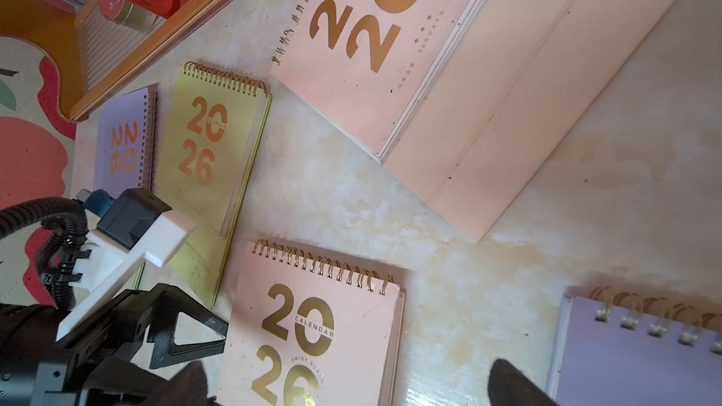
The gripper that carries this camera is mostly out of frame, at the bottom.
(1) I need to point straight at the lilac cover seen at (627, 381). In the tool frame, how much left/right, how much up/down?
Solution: 4.7 inches right, then 1.1 inches down
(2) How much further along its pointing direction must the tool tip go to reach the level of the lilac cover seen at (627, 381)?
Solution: roughly 0.8 inches
